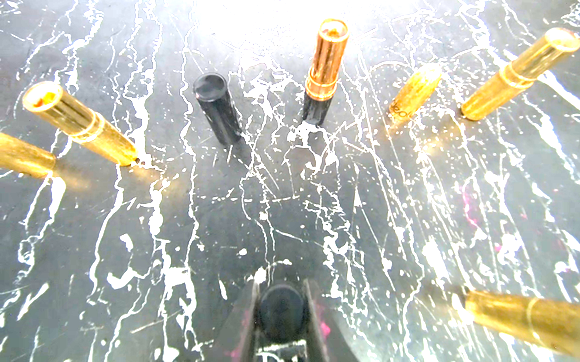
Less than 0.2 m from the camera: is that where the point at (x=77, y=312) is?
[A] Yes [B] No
A
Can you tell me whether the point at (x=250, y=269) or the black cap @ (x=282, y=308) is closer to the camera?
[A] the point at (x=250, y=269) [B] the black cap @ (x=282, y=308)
B
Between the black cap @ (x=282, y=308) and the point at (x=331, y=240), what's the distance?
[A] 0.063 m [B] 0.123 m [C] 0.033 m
A
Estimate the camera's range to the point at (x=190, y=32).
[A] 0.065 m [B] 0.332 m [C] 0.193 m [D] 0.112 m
C
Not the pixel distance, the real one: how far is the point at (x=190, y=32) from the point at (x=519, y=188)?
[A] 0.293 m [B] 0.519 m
A
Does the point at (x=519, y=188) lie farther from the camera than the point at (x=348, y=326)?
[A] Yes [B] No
A
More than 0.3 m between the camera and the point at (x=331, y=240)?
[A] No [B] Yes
A
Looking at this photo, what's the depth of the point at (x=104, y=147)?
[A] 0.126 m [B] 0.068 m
A
